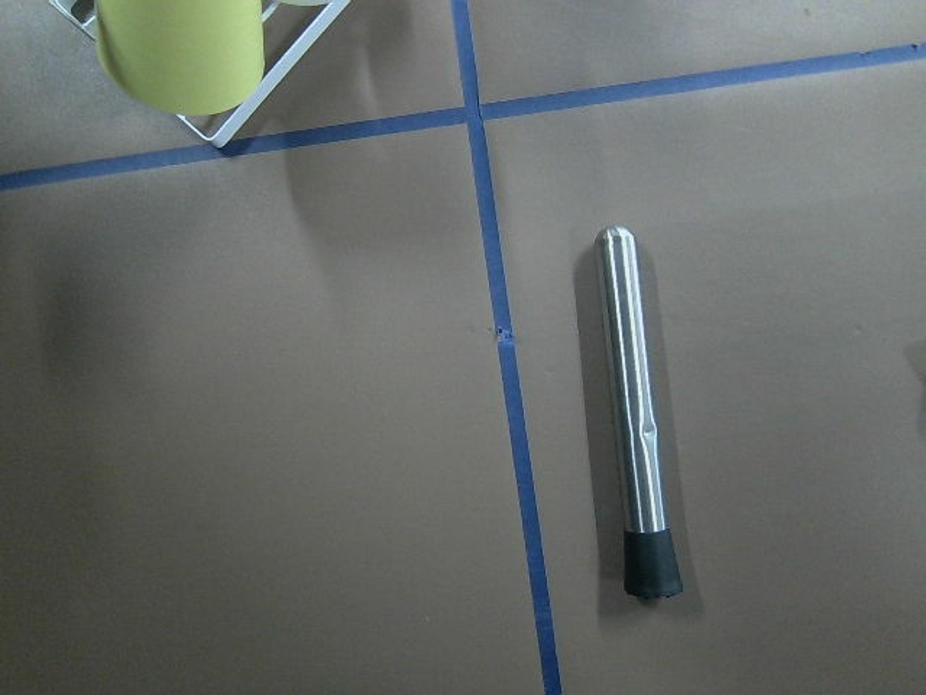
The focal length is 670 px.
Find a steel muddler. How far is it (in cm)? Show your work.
Pixel: (637, 413)
Edges: (626, 229), (654, 599)
Size in the image = √((654 − 626)² + (599 − 229)²) = 371 px
Real size ≈ 20.7 cm
Distance = focal length × real size ÷ size in the image = 670 × 20.7 ÷ 371 = 37.4 cm
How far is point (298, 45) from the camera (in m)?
0.39
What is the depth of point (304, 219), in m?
0.40
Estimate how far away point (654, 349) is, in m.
0.40
